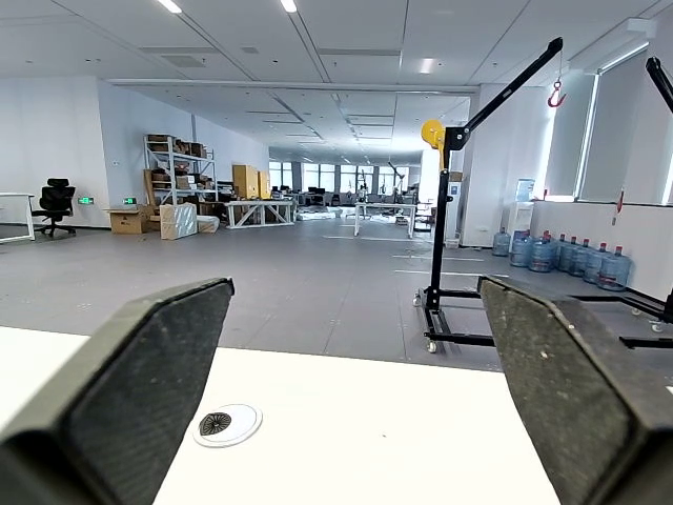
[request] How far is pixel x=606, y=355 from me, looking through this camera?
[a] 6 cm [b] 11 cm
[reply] a
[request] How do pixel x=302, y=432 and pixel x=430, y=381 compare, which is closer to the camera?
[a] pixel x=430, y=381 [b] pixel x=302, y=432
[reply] b
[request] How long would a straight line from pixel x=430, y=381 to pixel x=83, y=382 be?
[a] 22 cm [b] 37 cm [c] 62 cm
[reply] b
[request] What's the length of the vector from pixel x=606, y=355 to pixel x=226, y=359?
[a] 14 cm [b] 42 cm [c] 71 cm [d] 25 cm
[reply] b
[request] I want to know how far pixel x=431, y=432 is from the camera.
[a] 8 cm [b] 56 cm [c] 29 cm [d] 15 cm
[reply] c
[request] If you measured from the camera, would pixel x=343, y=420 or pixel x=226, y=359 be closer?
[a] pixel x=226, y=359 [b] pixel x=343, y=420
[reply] b
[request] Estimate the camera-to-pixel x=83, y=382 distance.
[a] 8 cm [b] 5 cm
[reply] b
